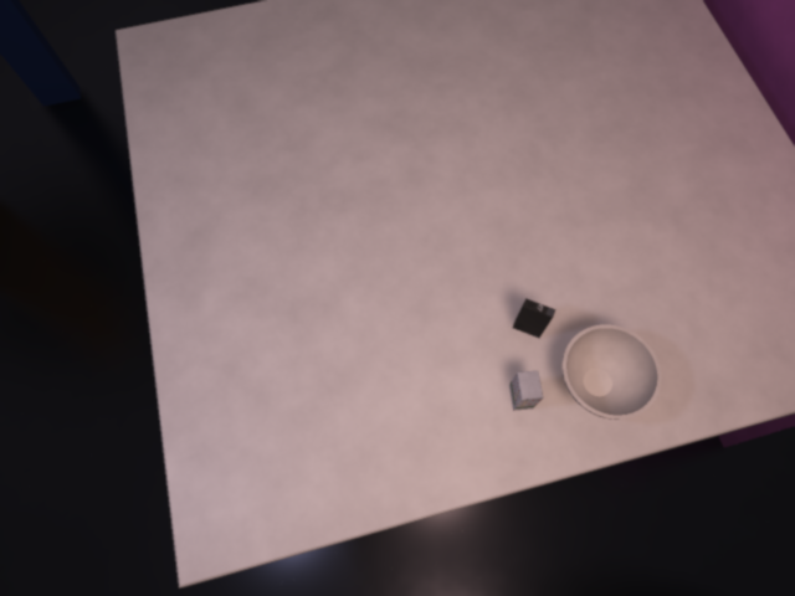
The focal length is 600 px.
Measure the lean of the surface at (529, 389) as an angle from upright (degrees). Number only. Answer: 90
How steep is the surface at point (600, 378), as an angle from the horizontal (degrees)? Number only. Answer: 1
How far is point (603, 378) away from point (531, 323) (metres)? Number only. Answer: 0.113
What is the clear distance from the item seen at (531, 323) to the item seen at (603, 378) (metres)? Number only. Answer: 0.031
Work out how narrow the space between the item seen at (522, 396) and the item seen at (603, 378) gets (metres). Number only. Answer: 0.029
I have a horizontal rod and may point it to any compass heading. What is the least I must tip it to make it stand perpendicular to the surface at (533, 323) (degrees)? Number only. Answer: 0
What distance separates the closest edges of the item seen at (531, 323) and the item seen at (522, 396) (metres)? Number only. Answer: 0.060
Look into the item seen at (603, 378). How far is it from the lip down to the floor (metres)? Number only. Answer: 0.054
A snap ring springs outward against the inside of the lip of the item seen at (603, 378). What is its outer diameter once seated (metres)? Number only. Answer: 0.103
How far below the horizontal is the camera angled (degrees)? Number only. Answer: 68
